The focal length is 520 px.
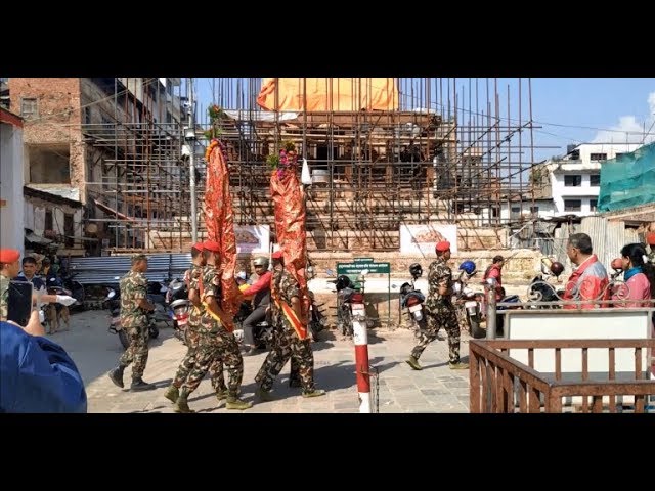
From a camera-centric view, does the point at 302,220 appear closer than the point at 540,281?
Yes

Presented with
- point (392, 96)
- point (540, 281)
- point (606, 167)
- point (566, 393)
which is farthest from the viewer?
point (606, 167)

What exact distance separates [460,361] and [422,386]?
1.07 m

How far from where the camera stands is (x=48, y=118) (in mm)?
23484

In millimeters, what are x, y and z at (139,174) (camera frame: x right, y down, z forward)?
(-6579, -2492, 18281)

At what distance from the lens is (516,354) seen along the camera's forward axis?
387 cm

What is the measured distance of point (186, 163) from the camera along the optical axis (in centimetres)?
1786

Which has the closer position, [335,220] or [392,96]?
[335,220]

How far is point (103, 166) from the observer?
81.6 feet

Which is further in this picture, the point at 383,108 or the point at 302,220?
the point at 383,108

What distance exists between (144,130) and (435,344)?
14004 millimetres

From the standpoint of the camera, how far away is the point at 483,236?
15.2 m

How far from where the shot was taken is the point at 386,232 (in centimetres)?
1548

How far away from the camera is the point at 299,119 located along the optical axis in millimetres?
17469

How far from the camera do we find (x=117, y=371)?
19.6ft

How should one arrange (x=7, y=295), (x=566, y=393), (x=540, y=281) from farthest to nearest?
(x=540, y=281)
(x=7, y=295)
(x=566, y=393)

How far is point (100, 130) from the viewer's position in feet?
76.6

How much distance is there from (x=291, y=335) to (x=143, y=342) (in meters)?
1.79

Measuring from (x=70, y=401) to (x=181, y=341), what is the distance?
22.8ft

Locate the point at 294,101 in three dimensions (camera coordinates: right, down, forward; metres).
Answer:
(-1.20, -5.21, 18.89)

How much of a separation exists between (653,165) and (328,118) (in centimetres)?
1230

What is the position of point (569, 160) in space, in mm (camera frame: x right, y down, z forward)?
(20336, -7180, 43844)

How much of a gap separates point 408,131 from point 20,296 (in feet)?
50.9
